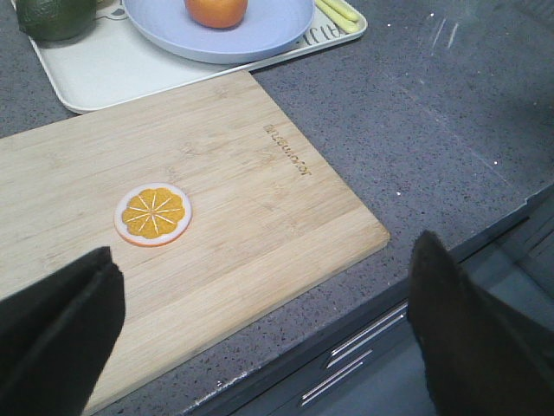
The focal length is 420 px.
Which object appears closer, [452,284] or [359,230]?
[452,284]

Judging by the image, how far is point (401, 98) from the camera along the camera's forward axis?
0.473 metres

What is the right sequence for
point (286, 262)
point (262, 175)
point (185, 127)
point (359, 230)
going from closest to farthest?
point (286, 262) → point (359, 230) → point (262, 175) → point (185, 127)

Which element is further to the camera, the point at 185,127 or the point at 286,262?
the point at 185,127

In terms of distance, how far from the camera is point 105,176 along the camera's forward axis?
348 millimetres

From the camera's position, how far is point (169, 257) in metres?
0.310

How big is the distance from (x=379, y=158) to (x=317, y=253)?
13.6 cm

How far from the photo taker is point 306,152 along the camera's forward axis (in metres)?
0.386

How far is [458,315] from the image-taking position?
0.084m

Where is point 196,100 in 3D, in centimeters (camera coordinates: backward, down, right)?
(-41.6, -8.7, -8.0)

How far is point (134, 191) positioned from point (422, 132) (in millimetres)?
290

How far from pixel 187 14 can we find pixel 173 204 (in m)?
0.301

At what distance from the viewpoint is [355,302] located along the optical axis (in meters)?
0.314

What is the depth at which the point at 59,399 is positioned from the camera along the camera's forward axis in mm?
77

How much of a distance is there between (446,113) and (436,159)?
0.244 feet

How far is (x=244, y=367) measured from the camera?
0.911 ft

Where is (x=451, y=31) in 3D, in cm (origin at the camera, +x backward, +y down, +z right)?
(-57.1, -20.9, 23.2)

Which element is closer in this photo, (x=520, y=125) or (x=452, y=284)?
(x=452, y=284)

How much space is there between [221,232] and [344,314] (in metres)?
0.110

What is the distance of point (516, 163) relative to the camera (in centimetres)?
42.5

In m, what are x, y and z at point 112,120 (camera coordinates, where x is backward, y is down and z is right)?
(-0.387, -0.062, -0.150)

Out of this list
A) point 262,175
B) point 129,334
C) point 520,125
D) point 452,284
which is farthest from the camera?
point 520,125

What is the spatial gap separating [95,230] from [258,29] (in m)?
0.328
